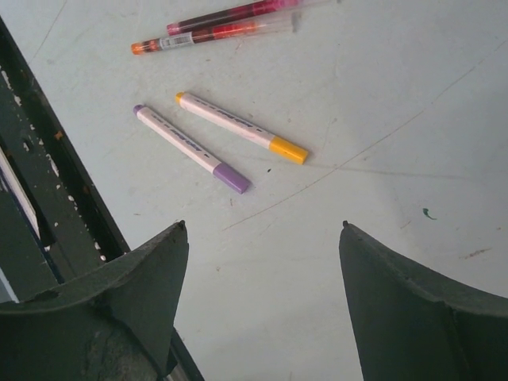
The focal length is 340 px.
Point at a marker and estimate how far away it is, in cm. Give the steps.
Location: (173, 135)
Endpoints: (134, 107), (246, 188)
Size in pixels = √((246 − 134)² + (188 − 107)²) = 138 px
Actual size ≈ 12.4 cm
Depth = focal length × actual size ÷ size in pixels = 340 × 12.4 ÷ 138 = 30.6 cm
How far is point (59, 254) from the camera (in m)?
0.345
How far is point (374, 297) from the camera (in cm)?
10.1
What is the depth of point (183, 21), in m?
0.288
